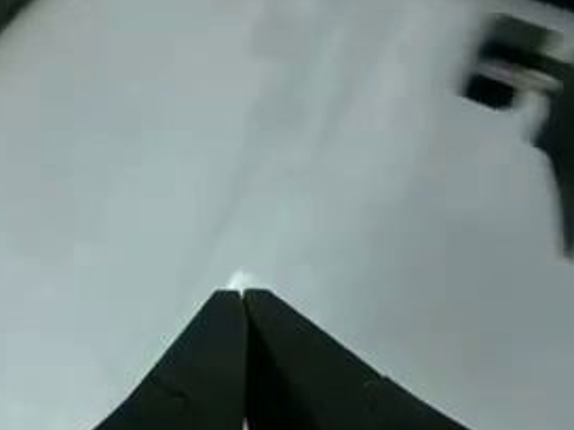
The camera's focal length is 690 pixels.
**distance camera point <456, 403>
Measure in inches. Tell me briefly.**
Depth: 15.2 inches.

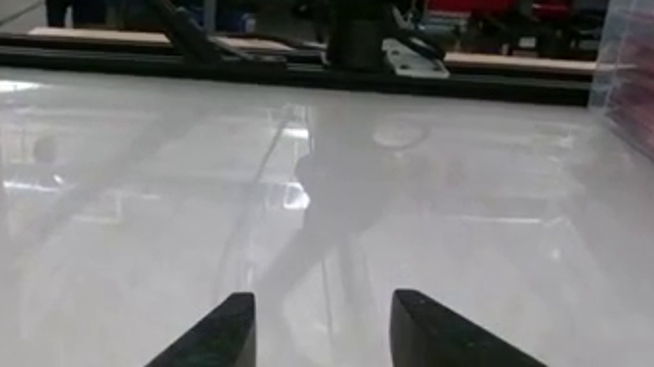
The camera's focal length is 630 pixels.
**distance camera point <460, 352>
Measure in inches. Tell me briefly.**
Depth: 3.2 inches.

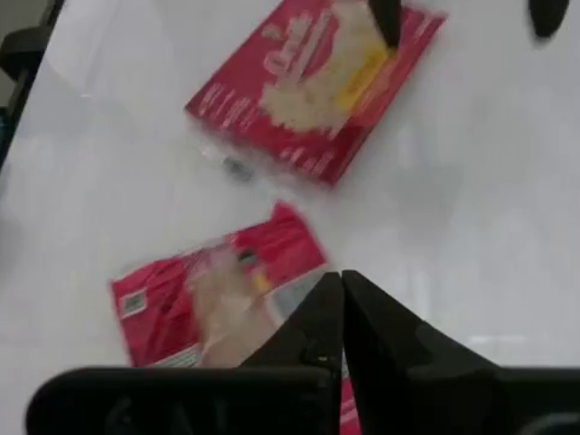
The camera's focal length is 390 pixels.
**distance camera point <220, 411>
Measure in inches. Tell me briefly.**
Depth: 1.4 inches.

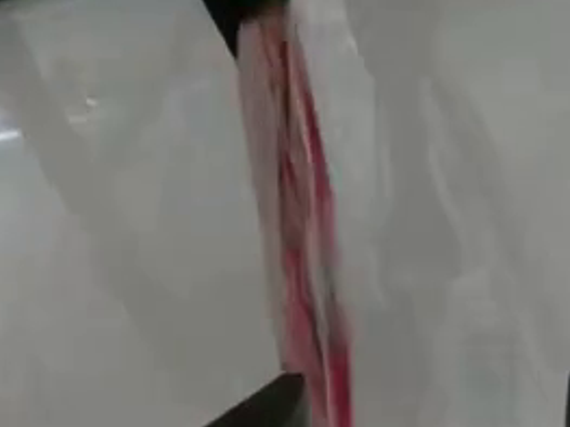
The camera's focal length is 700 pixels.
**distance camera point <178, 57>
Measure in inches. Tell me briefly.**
Depth: 18.6 inches.

